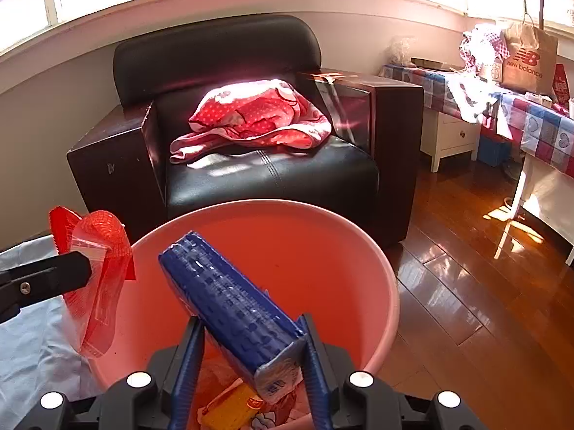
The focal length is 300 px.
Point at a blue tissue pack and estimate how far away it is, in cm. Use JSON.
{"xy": [261, 343], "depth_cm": 9.8}
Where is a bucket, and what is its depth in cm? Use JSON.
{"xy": [312, 259], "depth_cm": 28.2}
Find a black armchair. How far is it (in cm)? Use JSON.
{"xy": [361, 173], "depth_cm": 72.3}
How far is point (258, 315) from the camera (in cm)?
10.5
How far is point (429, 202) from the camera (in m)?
1.145
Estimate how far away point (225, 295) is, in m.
0.113
